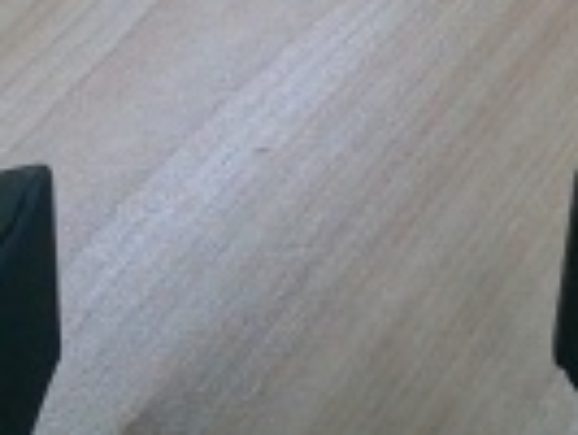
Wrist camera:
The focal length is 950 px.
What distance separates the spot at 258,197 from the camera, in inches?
5.5in
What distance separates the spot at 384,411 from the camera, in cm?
12.4cm
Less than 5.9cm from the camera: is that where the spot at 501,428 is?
No
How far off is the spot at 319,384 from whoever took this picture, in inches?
4.9in
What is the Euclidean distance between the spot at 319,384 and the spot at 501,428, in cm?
2.4cm
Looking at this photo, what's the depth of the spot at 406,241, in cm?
13.7cm
